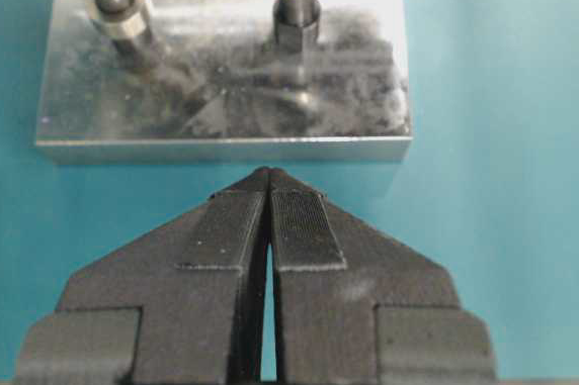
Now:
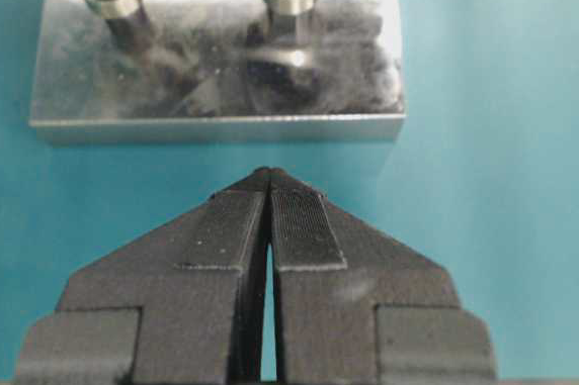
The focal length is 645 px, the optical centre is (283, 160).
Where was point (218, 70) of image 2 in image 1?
[224, 90]
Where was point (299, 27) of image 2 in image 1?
[305, 48]
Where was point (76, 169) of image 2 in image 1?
[82, 188]
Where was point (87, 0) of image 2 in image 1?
[94, 21]
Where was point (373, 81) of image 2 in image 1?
[379, 103]
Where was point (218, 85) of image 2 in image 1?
[224, 106]
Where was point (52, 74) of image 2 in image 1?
[58, 94]
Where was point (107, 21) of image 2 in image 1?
[114, 42]
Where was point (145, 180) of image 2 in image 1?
[150, 200]
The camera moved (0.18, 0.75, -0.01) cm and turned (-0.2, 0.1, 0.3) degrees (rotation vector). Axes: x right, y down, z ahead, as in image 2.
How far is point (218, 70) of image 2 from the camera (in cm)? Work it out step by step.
Match in image 1: (224, 90)
Lens distortion: small
With the camera's turn undone = (224, 90) rotated by (0.2, -0.1, -0.3) degrees = (222, 88)
Disparity in y = 88 - 70 = 18 px
Pixels from centre = 88 - 160 = -72 px
Depth = (focal length * move down - pixels from centre * move ahead) / disparity = (645 * 0.75 - (-72) * (-0.01)) / 18 = (483.75 - 0.72) / 18 = 483.03 / 18 = 26.8 cm
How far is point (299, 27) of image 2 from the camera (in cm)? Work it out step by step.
Match in image 1: (305, 48)
Lens distortion: small
With the camera's turn undone = (305, 48) rotated by (0.2, -0.1, -0.3) degrees = (303, 46)
Disparity in y = 46 - 27 = 19 px
Pixels from centre = 46 - 160 = -114 px
Depth = (focal length * move down - pixels from centre * move ahead) / disparity = (645 * 0.75 - (-114) * (-0.01)) / 19 = (483.75 - 1.14) / 19 = 482.61 / 19 = 25.4 cm
